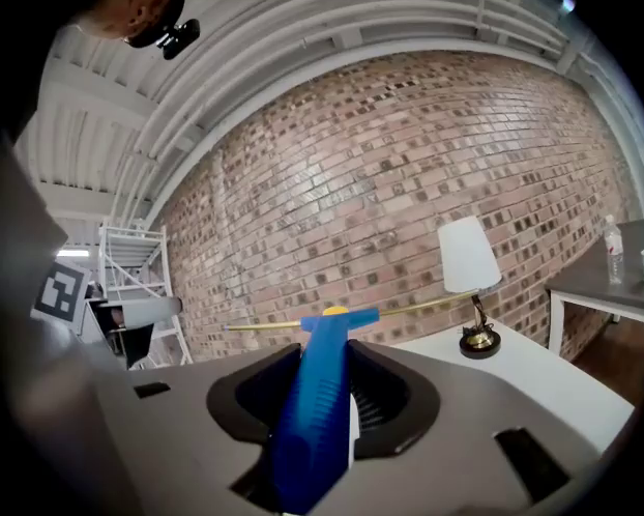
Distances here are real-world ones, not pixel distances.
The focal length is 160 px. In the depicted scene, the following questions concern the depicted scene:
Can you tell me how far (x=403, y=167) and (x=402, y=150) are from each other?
0.283 ft

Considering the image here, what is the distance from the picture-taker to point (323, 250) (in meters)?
0.65

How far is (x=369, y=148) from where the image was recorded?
60.0 centimetres

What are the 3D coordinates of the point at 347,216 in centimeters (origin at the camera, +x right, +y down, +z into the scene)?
(10.4, -17.2, 62.4)

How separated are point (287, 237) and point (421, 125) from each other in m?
0.83

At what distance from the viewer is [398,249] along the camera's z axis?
1.830 ft

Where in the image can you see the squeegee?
(323,356)

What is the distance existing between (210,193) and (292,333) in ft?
3.51

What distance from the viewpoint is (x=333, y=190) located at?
2.120 feet

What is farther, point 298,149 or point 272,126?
point 272,126

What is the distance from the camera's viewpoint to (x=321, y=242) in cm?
65.7

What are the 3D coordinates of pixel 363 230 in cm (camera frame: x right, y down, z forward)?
(16.6, -10.9, 60.2)

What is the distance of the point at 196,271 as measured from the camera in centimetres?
96.2

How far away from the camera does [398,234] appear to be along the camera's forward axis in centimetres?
55.9

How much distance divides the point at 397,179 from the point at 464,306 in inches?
22.53

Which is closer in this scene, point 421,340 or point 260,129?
point 421,340

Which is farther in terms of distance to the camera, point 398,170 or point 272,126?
point 272,126

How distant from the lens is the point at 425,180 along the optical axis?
524mm
